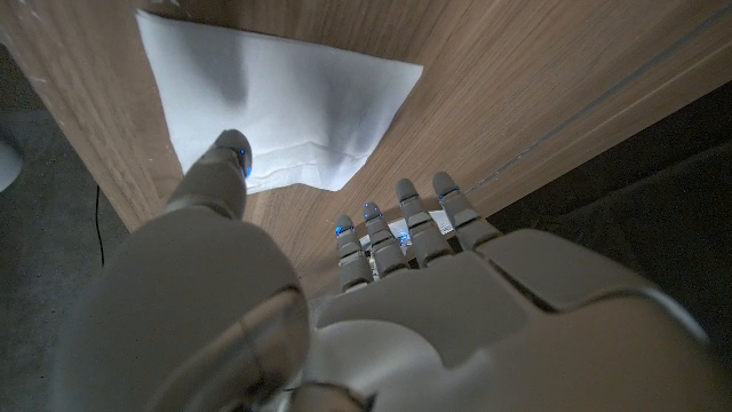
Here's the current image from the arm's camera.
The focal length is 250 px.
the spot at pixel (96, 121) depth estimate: 5.9 in
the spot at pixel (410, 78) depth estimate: 7.2 in
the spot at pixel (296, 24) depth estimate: 5.2 in
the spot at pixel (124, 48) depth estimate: 4.7 in
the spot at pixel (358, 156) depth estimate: 9.8 in
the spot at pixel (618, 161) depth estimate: 18.4 in
